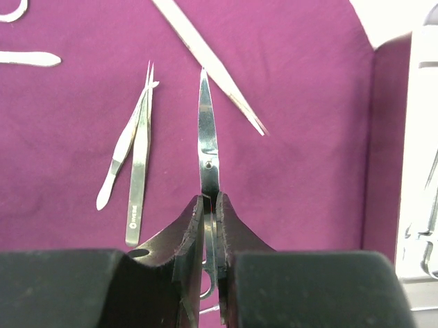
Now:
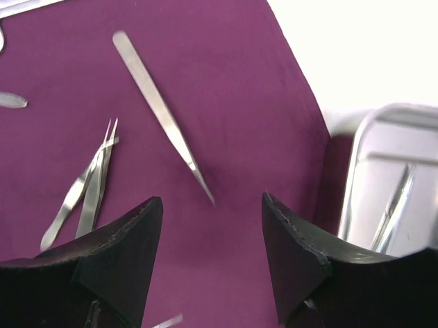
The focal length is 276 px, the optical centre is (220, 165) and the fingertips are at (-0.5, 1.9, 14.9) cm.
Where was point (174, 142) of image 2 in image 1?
[216, 80]
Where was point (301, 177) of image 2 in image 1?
[349, 98]
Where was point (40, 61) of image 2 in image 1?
[66, 14]
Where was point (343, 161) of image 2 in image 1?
[398, 70]
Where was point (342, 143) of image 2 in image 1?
[394, 51]
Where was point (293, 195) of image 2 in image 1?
[343, 120]
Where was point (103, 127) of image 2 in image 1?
[140, 74]
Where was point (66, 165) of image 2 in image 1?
[109, 119]
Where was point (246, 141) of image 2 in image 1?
[289, 68]
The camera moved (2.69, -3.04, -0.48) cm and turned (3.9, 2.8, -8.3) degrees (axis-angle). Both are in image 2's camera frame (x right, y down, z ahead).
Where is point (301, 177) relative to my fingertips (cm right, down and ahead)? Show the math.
Match in image 1: (349, 98)
Lens distortion: small
Corrected for the turn = (349, 98) rotated by (-3.9, -2.8, 8.3) degrees = (338, 136)
Parallax in y = 136 − 177 = -41 px
Pixels from centre = 136 − 165 = -29 px
Depth = (focal length × move down − pixels from centre × move ahead) / parallax = (276 × (-3.04) − (-29) × (-0.48)) / (-41) = (-839.04 − 13.92) / (-41) = -852.96 / (-41) = 20.8 cm
Right of the camera = (x − centre x) × depth / focal length = (301 − 220) × 20.8 / 276 = 6.1 cm
Down from the camera = (y − centre y) × depth / focal length = (177 − 165) × 20.8 / 276 = 0.9 cm
From the fingertips = (right, down, depth) − fingertips = (6.1, 0.9, 20.8) − (-0.5, 1.9, 14.9) = (6.6, -1.0, 5.9) cm
Is that point where the fingertips would close? no
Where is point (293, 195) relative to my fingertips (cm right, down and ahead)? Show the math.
Match in image 1: (343, 120)
Lens distortion: small
Corrected for the turn = (343, 120) rotated by (-3.9, -2.8, 8.3) degrees = (330, 156)
Parallax in y = 156 − 195 = -39 px
Pixels from centre = 156 − 165 = -9 px
Depth = (focal length × move down − pixels from centre × move ahead) / parallax = (276 × (-3.04) − (-9) × (-0.48)) / (-39) = (-839.04 − 4.32) / (-39) = -843.36 / (-39) = 21.6 cm
Right of the camera = (x − centre x) × depth / focal length = (293 − 220) × 21.6 / 276 = 5.7 cm
Down from the camera = (y − centre y) × depth / focal length = (195 − 165) × 21.6 / 276 = 2.3 cm
From the fingertips = (right, down, depth) − fingertips = (5.7, 2.3, 21.6) − (-0.5, 1.9, 14.9) = (6.2, 0.4, 6.7) cm
Is that point where the fingertips would close? no
